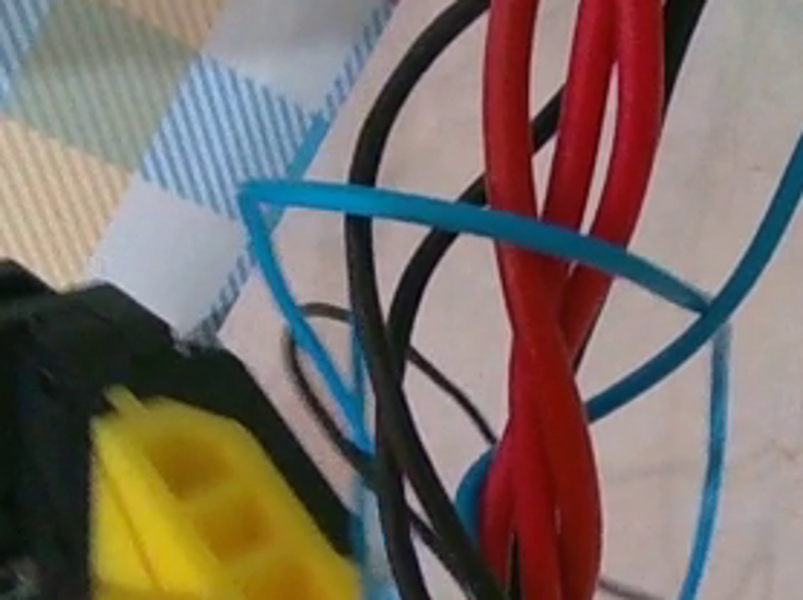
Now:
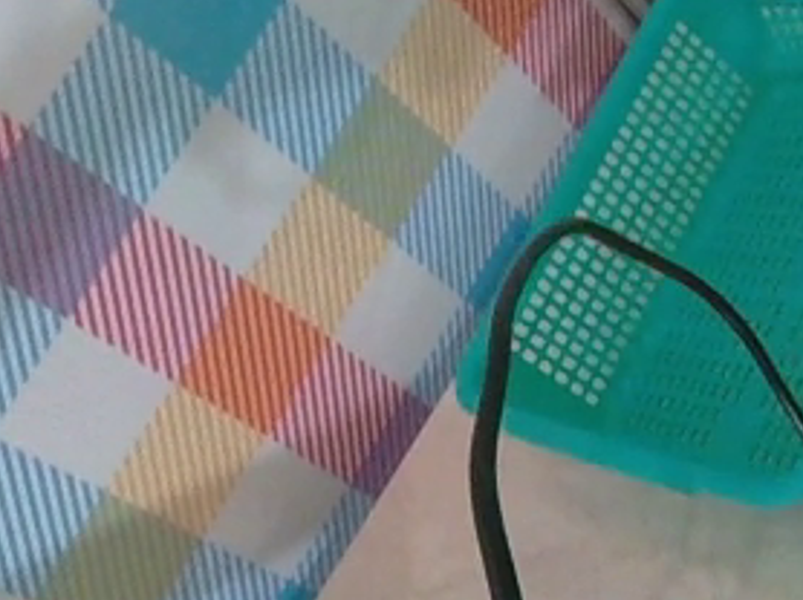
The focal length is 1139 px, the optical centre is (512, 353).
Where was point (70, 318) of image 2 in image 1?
out of view
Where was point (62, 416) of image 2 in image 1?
out of view
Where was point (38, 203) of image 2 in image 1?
out of view
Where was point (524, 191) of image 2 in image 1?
out of view
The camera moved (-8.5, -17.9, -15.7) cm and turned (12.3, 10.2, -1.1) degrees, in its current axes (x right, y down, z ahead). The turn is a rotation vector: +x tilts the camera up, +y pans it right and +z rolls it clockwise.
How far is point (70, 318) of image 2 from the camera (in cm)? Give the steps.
In image 1: out of view, so can't triangulate
Estimated depth ≈ 73.3 cm
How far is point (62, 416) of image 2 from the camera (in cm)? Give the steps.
In image 1: out of view, so can't triangulate
Estimated depth ≈ 74.4 cm
